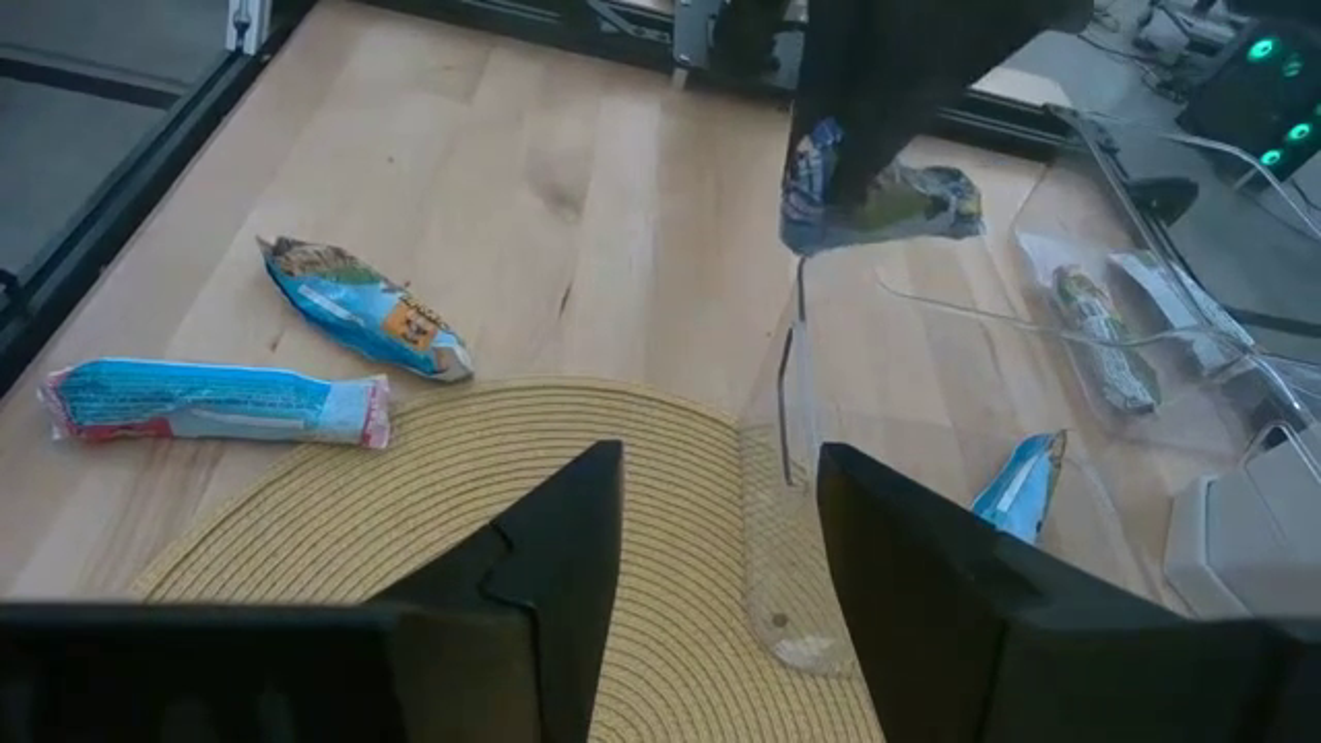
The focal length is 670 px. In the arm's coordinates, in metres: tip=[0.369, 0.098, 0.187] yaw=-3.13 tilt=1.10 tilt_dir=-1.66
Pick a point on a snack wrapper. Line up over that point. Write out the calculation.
Snack wrapper: at (112, 399)
Where the gripper would land: below the picture
Error right in the picture: about -0.207 m
Error up in the picture: about 0.110 m
Picture right, in the arm's axes = (cos(yaw), sin(yaw)) = (cos(-3.13), sin(-3.13)) = (-1.000, -0.012)
Picture up, in the arm's axes = (-sin(yaw), cos(yaw)) = (0.012, -1.000)
Move = error right * picture right + error up * picture up = -0.207 * (-1.000, -0.012) + 0.110 * (0.012, -1.000) = (0.208, -0.108) m
Goal = tip + move = (0.369, 0.098) + (0.208, -0.108) = (0.577, -0.010) m
Distance to move = sqrt(0.208^2 + (-0.108)^2) = 0.234 m
Lined up before the move (within 0.02 m)? 0.234 >= 0.02, so no
